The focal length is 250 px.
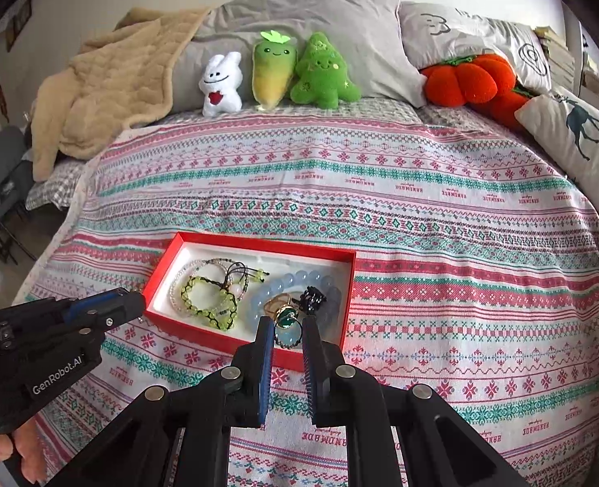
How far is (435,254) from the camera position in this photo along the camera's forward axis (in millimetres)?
246

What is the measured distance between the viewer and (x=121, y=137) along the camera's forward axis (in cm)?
50.3

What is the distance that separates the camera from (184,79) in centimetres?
57.4

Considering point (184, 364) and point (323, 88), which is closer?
point (184, 364)

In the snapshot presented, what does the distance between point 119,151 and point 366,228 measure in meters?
0.606

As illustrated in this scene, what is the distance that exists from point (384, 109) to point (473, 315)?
525 mm

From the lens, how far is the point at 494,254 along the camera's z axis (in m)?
0.243

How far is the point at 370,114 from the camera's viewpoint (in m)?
0.493

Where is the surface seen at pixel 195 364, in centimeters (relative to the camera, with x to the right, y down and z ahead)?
(-9.7, 11.1, 19.9)

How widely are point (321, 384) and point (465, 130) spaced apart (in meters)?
0.487

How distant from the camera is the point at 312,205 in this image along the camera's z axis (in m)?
0.308

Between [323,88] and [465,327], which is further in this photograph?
[323,88]

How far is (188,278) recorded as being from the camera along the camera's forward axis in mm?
222

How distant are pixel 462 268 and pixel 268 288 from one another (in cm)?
20.7

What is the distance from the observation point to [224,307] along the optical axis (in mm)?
198

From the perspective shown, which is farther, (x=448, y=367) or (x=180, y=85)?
(x=180, y=85)

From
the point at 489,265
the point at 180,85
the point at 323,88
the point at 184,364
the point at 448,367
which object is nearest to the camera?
the point at 448,367

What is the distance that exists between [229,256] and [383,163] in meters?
0.259

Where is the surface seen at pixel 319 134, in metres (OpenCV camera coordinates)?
(0.033, -0.178, 0.382)

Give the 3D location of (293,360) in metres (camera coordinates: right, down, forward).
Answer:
(-0.004, 0.084, 0.166)

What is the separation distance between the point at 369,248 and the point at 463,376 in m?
0.162

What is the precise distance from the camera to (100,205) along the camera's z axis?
0.386 metres

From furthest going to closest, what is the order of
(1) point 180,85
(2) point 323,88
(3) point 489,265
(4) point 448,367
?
(1) point 180,85 → (2) point 323,88 → (3) point 489,265 → (4) point 448,367
